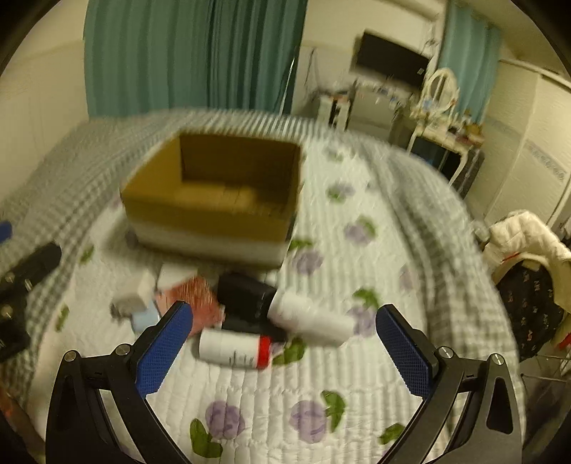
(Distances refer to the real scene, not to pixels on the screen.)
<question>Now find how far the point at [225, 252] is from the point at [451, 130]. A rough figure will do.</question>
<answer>2504 mm.</answer>
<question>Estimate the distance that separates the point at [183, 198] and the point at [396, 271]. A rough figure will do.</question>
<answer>391 mm.</answer>
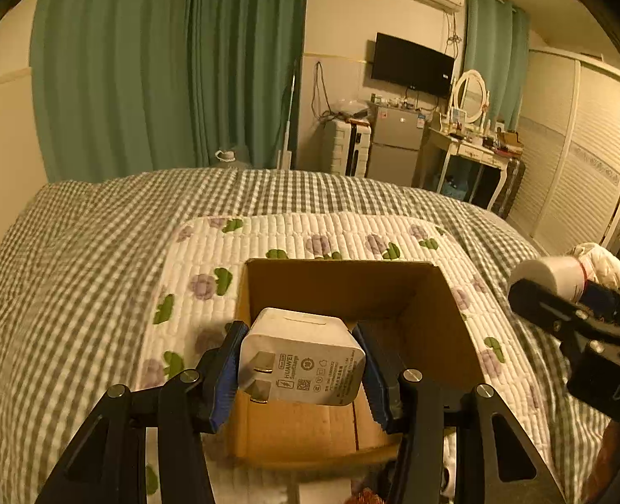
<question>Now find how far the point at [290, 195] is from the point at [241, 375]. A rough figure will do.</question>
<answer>479 mm.</answer>
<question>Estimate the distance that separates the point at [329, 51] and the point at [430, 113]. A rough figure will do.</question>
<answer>1041 mm.</answer>
